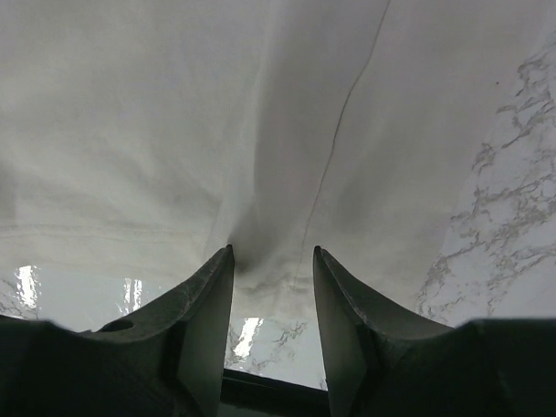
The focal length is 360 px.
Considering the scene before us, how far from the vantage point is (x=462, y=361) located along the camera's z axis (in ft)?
0.12

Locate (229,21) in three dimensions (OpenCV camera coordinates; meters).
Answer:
(-0.018, -0.069, 0.130)

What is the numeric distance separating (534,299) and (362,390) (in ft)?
0.58

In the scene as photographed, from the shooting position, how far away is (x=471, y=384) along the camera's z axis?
3.5 centimetres

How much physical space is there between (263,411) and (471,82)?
0.787 ft

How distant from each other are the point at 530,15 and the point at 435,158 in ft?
0.19

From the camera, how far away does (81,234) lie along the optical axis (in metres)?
0.17

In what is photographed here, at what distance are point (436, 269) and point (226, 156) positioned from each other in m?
0.12

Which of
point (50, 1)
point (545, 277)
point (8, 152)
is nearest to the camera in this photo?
point (50, 1)

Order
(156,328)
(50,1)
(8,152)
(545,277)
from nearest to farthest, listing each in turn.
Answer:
(156,328)
(50,1)
(8,152)
(545,277)

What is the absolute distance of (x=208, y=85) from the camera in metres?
0.14

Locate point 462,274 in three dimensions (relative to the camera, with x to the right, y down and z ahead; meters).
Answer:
(0.095, 0.034, 0.184)

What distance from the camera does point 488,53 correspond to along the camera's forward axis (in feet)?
0.43

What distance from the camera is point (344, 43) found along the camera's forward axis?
0.429ft

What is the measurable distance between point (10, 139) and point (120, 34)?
0.224 feet

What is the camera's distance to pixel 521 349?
32mm

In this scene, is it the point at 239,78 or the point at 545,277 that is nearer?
the point at 239,78

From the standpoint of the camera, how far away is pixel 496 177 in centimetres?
15.6

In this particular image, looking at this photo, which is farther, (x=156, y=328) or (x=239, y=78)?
(x=239, y=78)

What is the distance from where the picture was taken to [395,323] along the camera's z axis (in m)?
0.07

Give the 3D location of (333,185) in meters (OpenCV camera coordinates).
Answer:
(0.025, -0.010, 0.160)

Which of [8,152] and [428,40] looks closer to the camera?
[428,40]

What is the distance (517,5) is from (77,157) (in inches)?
7.09
